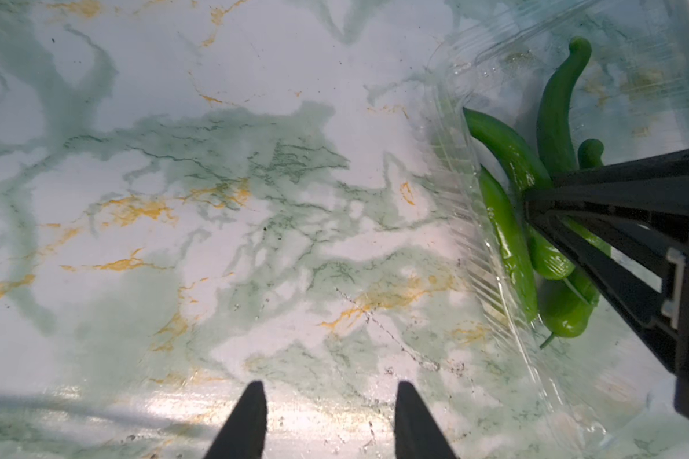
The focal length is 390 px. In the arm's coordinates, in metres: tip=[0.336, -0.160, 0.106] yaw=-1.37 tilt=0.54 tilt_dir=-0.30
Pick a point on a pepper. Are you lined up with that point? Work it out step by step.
Pepper: pixel (553, 125)
Going straight down, the gripper lands at: (267, 297)
Error right in the image ≈ 0.147 m
Error up in the image ≈ 0.078 m
Image right, in the arm's axes = (cos(yaw), sin(yaw)) = (cos(-1.37), sin(-1.37)) = (0.199, -0.980)
Image up, in the arm's axes = (-sin(yaw), cos(yaw)) = (0.980, 0.199)
Move = error right × image right + error up × image up = 0.147 × (0.199, -0.980) + 0.078 × (0.980, 0.199) = (0.106, -0.129) m
New position = tip + move = (0.336, -0.160) + (0.106, -0.129) = (0.442, -0.289) m
Length of the move = √(0.106² + (-0.129)²) = 0.167 m
Lined up (within 0.02 m)? 0.167 ≥ 0.02, so no
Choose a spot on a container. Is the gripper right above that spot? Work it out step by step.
Container: pixel (645, 101)
Going straight down, the gripper lands at: (267, 297)
Error right in the image ≈ 0.229 m
Error up in the image ≈ 0.096 m
Image right, in the arm's axes = (cos(yaw), sin(yaw)) = (cos(-1.37), sin(-1.37)) = (0.199, -0.980)
Image up, in the arm's axes = (-sin(yaw), cos(yaw)) = (0.980, 0.199)
Move = error right × image right + error up × image up = 0.229 × (0.199, -0.980) + 0.096 × (0.980, 0.199) = (0.140, -0.205) m
New position = tip + move = (0.336, -0.160) + (0.140, -0.205) = (0.476, -0.365) m
Length of the move = √(0.140² + (-0.205)²) = 0.248 m
Lined up (within 0.02 m)? 0.248 ≥ 0.02, so no
